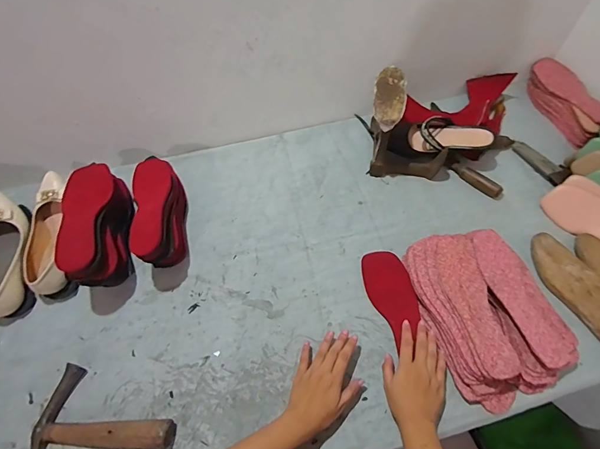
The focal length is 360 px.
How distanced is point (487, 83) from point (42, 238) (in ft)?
3.545

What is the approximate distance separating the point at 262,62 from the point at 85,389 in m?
0.671

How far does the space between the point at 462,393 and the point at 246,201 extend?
54.4 centimetres

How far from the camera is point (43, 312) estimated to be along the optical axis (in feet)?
2.278

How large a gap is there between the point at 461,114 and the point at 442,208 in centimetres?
22.8

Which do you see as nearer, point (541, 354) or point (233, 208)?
point (541, 354)

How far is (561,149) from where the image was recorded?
2.715ft

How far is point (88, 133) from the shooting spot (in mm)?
772

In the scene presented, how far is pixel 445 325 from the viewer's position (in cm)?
58.8

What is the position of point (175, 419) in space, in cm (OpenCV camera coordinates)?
(-19.4, 30.6, 58.0)

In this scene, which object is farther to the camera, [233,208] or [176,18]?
[233,208]

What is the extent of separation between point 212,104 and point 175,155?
0.176m

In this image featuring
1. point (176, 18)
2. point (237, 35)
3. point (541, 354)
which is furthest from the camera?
point (237, 35)

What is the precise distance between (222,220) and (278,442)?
43.9 cm

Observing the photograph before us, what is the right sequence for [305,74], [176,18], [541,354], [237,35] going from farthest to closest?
[305,74], [237,35], [176,18], [541,354]

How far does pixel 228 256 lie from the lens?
2.397ft

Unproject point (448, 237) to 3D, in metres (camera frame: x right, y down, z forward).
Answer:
(0.271, 0.023, 0.647)

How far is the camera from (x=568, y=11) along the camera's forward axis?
2.653 ft

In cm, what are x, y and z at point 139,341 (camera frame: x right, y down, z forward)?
(-28.3, 20.7, 65.3)

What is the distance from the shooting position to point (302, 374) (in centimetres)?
56.4

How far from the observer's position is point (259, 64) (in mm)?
731

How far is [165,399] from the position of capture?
0.598 meters

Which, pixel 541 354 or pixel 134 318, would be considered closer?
pixel 541 354
